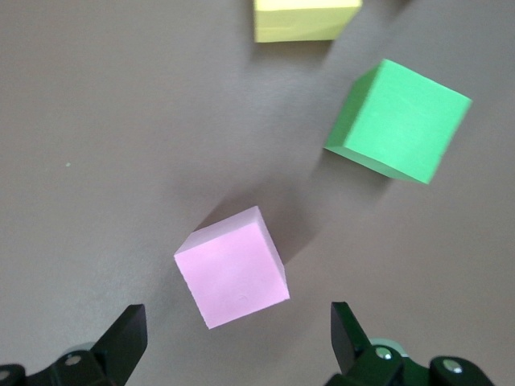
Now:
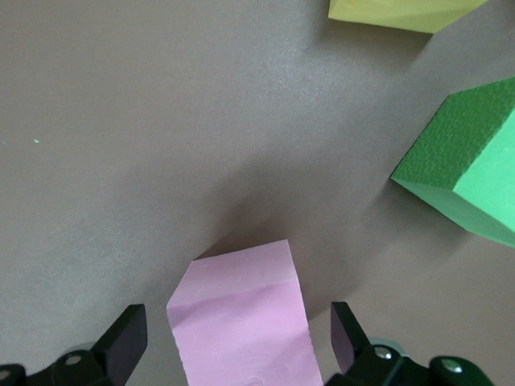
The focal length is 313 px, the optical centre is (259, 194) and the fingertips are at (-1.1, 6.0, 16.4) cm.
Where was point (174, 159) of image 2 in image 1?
[166, 161]
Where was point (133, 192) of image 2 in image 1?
[141, 190]
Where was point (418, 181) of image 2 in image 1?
[333, 145]
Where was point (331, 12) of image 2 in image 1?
[256, 38]
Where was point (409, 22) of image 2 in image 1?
[312, 36]
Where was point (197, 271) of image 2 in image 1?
[195, 236]
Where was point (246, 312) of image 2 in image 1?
[228, 250]
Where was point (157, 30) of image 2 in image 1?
[139, 72]
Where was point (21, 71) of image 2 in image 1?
[51, 118]
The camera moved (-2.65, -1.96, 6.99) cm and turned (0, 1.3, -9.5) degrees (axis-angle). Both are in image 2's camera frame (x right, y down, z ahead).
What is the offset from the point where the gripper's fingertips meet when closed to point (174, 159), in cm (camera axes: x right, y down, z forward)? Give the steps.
Match in image 1: (166, 161)
Lens distortion: small
Without the rotation = (166, 161) rotated by (0, -1.3, 9.5) degrees = (165, 145)
Shift in y = 145 − 159 = -14 px
Pixels from centre = 145 − 194 = -49 px
Depth = (focal length × move down − pixels from centre × move ahead) ÷ shift = (313 × (-1.96) − (-49) × 6.99) ÷ (-14) = (-613.48 − (-342.51)) ÷ (-14) = -270.97 ÷ (-14) = 19.4 cm
Right of the camera = (x − centre x) × depth ÷ focal length = (174 − 259) × 19.4 ÷ 313 = -5.3 cm
Down from the camera = (y − centre y) × depth ÷ focal length = (159 − 194) × 19.4 ÷ 313 = -2.2 cm
From the fingertips = (right, down, depth) − fingertips = (-5.3, -2.2, 19.4) − (-1.1, 6.0, 16.4) = (-4.2, -8.2, 3.0) cm
Between the fingers? no
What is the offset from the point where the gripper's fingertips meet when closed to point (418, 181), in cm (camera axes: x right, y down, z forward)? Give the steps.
Match in image 1: (333, 145)
Lens distortion: small
Without the rotation = (333, 145) rotated by (0, -1.3, 9.5) degrees = (333, 157)
Shift in x = 333 − 418 = -85 px
Pixels from centre = 333 − 259 = 74 px
Depth = (focal length × move right − pixels from centre × move ahead) ÷ shift = (313 × (-2.65) − 74 × 6.99) ÷ (-85) = (-829.45 − 517.26) ÷ (-85) = -1346.71 ÷ (-85) = 15.8 cm
Right of the camera = (x − centre x) × depth ÷ focal length = (418 − 259) × 15.8 ÷ 313 = 8.0 cm
Down from the camera = (y − centre y) × depth ÷ focal length = (181 − 194) × 15.8 ÷ 313 = -0.7 cm
From the fingertips = (right, down, depth) − fingertips = (8.0, -0.7, 15.8) − (-1.1, 6.0, 16.4) = (9.1, -6.7, -0.6) cm
Between the fingers? no
